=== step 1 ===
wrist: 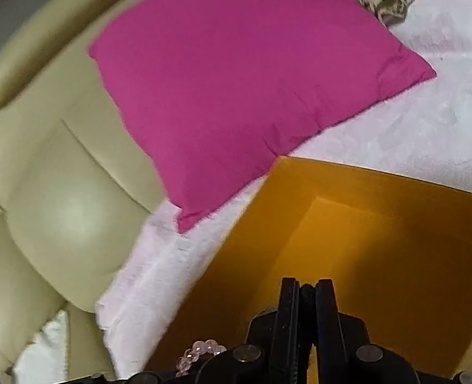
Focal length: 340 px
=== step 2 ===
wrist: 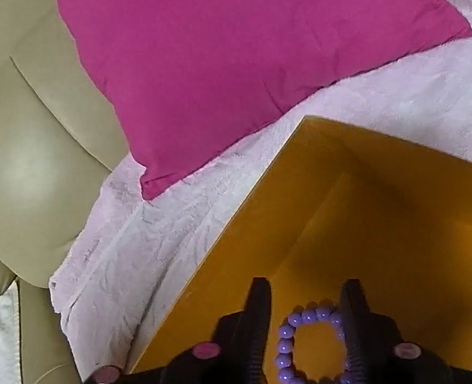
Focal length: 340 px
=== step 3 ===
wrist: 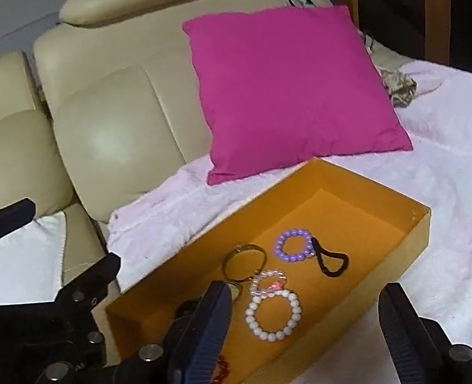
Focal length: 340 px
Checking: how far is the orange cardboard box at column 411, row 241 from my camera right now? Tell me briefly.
Looks like 31.6 cm.
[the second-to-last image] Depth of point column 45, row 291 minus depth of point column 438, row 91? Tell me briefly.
24.8 cm more distance.
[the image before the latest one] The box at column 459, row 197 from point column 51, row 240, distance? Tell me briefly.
Around 44.5 cm.
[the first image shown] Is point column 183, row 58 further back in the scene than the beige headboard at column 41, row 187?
No.
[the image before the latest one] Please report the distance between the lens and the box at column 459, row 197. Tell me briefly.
I'd estimate 13.8 cm.
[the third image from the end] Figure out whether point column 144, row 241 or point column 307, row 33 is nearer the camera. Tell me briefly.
That would be point column 307, row 33.
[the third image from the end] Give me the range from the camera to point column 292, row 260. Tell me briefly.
That's 28.4 cm.
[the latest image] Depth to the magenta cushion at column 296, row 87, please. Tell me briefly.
Approximately 57.7 cm.
